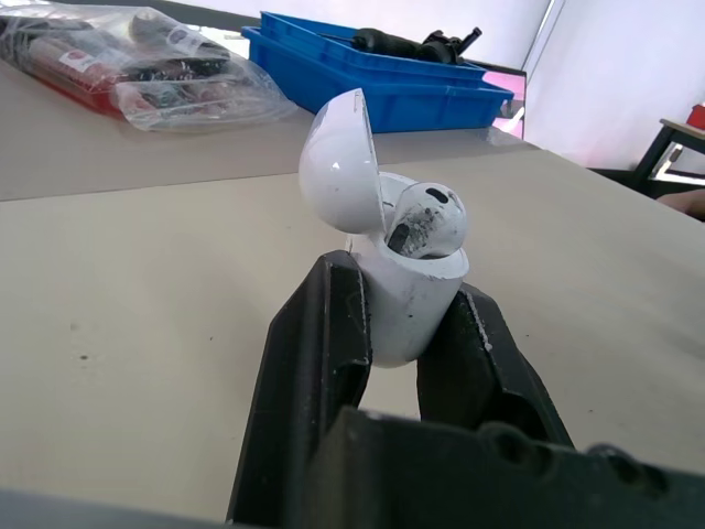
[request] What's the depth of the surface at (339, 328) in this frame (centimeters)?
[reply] 6.5
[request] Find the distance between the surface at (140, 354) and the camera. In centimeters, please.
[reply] 17.8
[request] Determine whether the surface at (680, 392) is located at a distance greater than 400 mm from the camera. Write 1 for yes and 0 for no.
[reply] 0
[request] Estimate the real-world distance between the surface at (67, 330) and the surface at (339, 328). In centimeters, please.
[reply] 16.4
